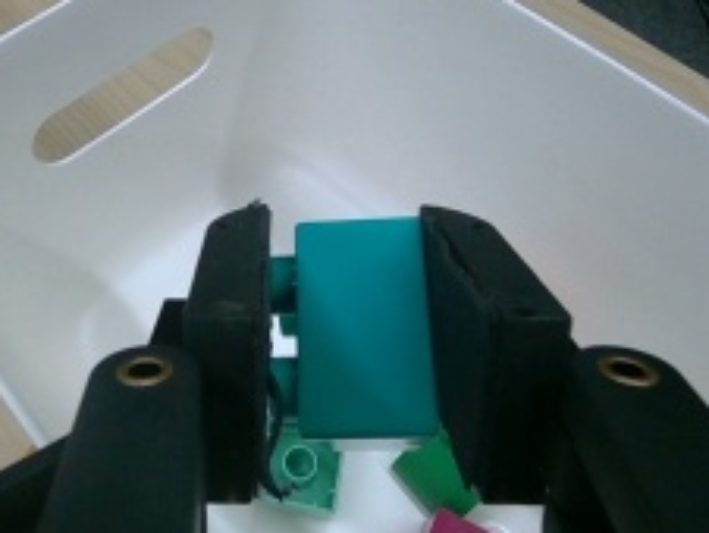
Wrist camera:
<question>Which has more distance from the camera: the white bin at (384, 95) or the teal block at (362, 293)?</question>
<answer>The white bin is farther.</answer>
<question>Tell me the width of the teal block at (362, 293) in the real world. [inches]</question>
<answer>It measures about 0.7 in.</answer>
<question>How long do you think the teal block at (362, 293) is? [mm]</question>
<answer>Best guess, 30 mm.</answer>
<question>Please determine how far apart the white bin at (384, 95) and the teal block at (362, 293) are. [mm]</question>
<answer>Straight line: 201 mm.</answer>
